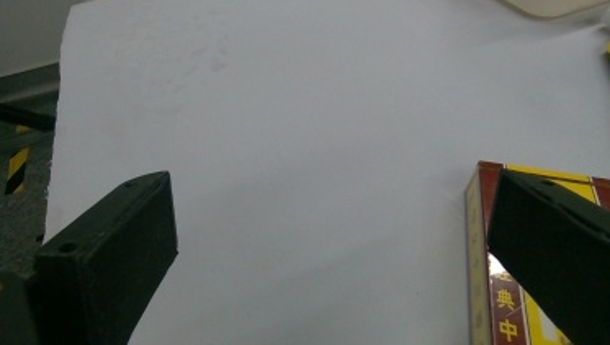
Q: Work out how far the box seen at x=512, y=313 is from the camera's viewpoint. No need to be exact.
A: 5 inches.
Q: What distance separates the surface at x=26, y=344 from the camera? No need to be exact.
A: 2 inches.
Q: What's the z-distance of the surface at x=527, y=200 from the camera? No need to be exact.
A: 3 inches.
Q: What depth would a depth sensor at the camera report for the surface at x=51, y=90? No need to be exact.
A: 51 inches.
